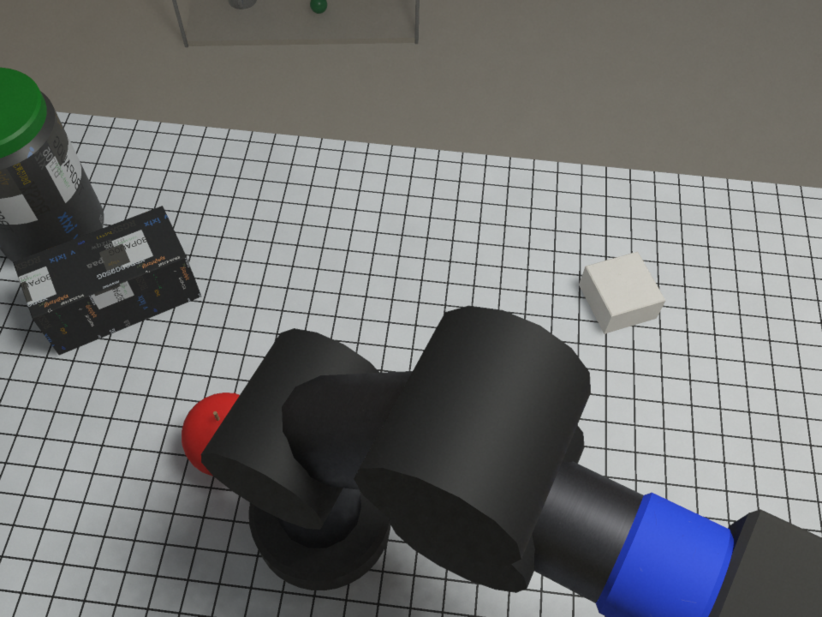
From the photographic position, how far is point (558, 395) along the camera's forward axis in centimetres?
33.7

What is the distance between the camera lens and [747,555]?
0.37 meters

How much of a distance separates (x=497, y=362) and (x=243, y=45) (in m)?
1.89

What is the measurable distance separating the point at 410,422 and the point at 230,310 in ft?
1.30

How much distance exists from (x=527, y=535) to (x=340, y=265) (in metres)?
0.42

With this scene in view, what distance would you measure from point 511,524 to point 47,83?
1.97 meters

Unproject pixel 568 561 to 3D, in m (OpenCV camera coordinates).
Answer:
(0.072, 0.117, 0.390)

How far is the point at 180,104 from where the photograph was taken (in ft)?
6.38

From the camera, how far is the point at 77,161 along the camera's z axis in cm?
67.0

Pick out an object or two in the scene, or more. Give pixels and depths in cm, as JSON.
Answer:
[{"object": "box", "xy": [107, 280], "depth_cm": 63.4}]

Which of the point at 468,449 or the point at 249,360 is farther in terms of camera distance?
the point at 249,360

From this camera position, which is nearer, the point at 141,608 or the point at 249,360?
the point at 141,608

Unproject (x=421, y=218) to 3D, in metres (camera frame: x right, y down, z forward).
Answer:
(0.009, -0.078, 0.741)

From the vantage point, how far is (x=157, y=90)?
1966 millimetres

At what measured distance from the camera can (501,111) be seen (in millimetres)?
1946

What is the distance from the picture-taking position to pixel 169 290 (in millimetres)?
668

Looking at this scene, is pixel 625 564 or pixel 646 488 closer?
pixel 625 564

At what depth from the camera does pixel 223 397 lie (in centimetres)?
59.5
